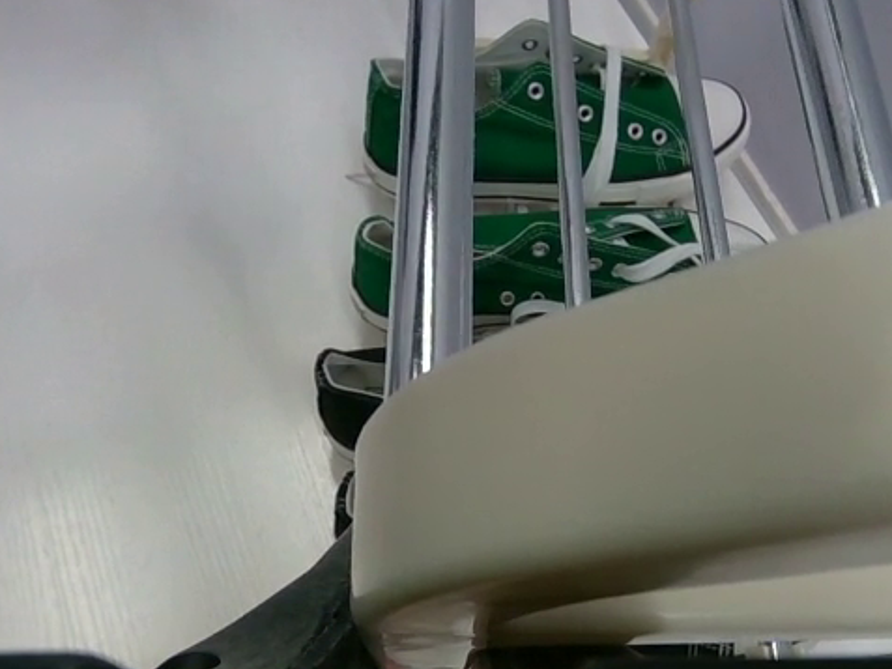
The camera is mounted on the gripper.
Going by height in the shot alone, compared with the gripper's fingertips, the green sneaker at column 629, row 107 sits higher.
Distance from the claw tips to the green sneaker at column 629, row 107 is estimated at 40.9 cm.
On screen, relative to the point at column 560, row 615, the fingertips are higher.
